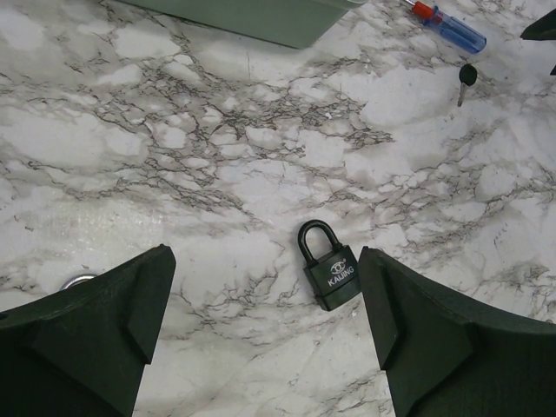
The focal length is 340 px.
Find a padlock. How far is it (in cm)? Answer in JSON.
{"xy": [333, 274], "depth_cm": 34.1}
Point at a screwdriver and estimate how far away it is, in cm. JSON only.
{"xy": [453, 29], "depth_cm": 44.7}
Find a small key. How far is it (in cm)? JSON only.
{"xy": [467, 73], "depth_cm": 46.3}
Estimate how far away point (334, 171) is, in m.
0.38
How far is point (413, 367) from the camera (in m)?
0.09
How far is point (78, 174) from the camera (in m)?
0.30
